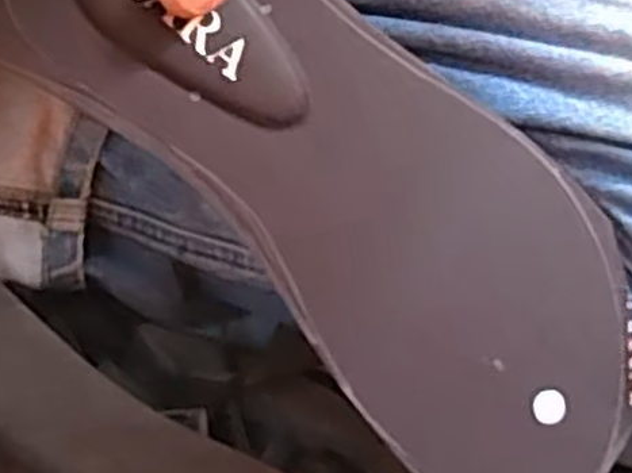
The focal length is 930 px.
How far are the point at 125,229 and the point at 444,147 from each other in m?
0.168

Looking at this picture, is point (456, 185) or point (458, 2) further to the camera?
point (458, 2)

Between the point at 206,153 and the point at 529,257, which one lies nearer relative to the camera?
the point at 206,153

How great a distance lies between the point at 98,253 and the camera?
412 mm

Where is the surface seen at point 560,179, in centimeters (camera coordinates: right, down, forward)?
(8.3, -2.0, 31.4)

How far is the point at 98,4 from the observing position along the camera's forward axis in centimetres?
25.4

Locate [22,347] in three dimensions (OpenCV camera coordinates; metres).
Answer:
(-0.117, 0.044, 0.372)

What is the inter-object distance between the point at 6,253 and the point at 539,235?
0.225 metres

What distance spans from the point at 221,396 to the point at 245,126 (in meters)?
0.155

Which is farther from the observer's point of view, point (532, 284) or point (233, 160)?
point (532, 284)

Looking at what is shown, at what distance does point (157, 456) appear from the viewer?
36.7 cm

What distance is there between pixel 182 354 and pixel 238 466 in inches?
2.28

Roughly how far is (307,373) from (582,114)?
16.0 centimetres

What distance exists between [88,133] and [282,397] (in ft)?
0.466

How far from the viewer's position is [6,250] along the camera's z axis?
0.398 m

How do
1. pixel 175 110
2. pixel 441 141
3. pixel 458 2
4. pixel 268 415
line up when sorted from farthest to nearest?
pixel 268 415
pixel 458 2
pixel 441 141
pixel 175 110

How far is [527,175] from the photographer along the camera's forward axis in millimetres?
311

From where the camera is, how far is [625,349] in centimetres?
32.0

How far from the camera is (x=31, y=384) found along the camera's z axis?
1.214ft

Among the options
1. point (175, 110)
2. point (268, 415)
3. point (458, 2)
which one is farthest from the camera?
point (268, 415)

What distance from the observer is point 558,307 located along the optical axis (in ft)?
1.021

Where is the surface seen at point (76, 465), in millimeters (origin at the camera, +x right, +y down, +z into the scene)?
(-93, 88, 366)

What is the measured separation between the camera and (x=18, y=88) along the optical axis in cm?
39.6
